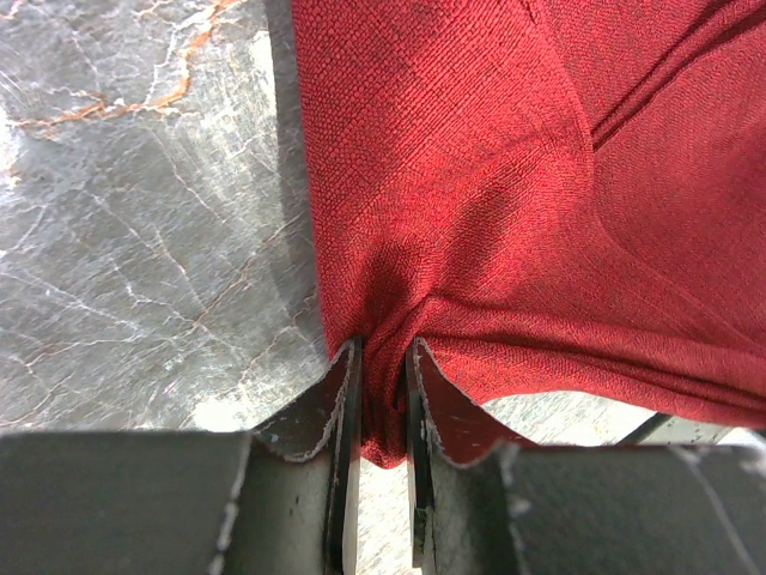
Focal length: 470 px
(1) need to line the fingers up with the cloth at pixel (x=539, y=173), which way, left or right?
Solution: right
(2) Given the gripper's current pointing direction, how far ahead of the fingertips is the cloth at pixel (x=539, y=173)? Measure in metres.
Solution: around 0.048 m
